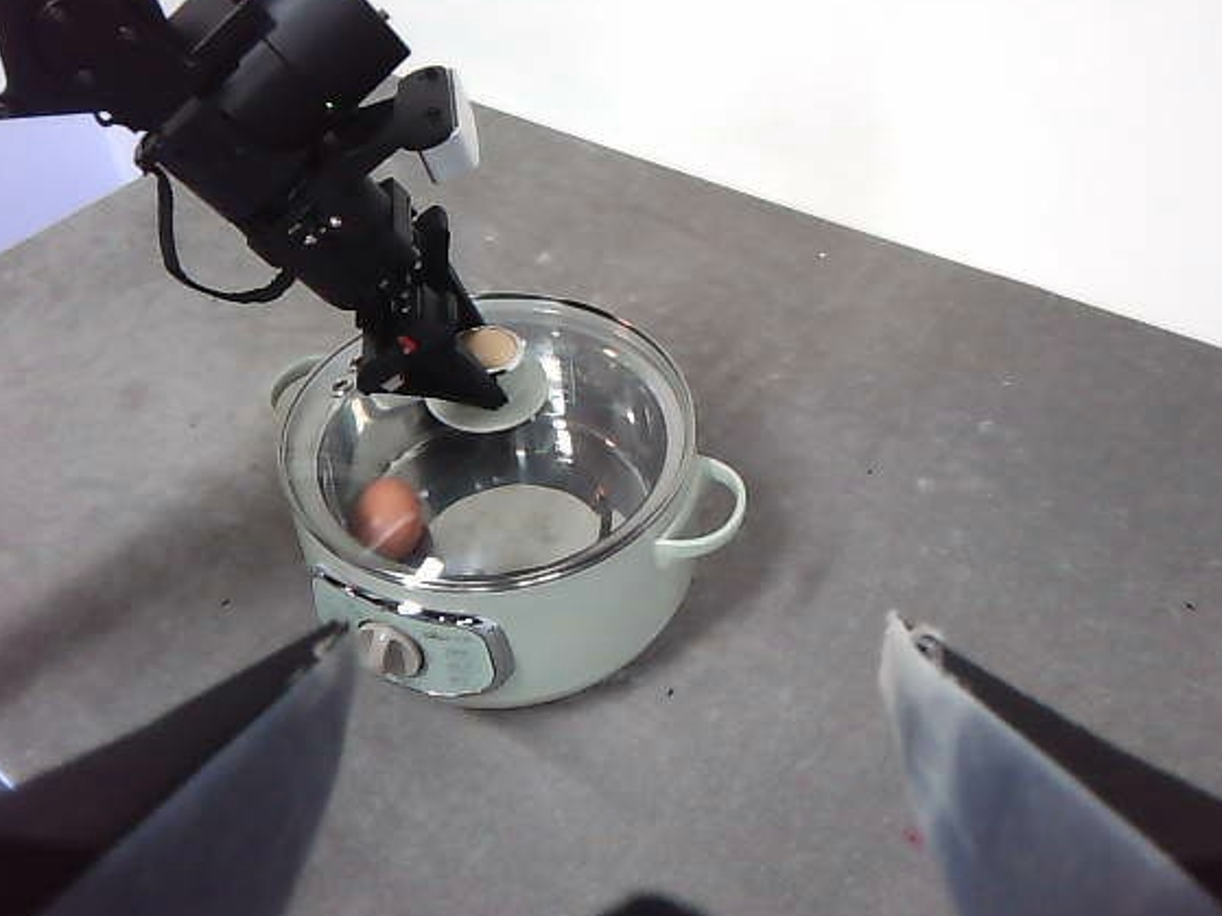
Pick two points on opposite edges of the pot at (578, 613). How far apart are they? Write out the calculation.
Physical span: about 22.6 cm
Edge pixels: (308, 572), (695, 434)
Span in pixels = sqrt((695 - 308)^2 + (572 - 434)^2) = 411 px
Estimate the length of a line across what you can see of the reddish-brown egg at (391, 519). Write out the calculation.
Physical span: about 4.9 cm
Edge pixels: (363, 491), (420, 548)
Span in pixels = sqrt((420 - 363)^2 + (548 - 491)^2) = 81 px
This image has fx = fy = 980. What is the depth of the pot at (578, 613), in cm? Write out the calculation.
Distance from the camera = focal length * physical span / span in pixels = 980 * 22.6 / 411 = 53.9 cm
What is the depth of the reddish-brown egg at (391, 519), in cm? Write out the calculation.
Distance from the camera = focal length * physical span / span in pixels = 980 * 4.9 / 81 = 59.3 cm
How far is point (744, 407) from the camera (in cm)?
77.2
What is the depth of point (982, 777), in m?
0.105
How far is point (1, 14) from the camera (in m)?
0.340
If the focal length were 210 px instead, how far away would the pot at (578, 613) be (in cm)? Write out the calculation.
Distance from the camera = focal length * physical span / span in pixels = 210 * 22.6 / 411 = 11.5 cm
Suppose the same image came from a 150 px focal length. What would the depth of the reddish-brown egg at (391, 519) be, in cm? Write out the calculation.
Distance from the camera = focal length * physical span / span in pixels = 150 * 4.9 / 81 = 9.1 cm
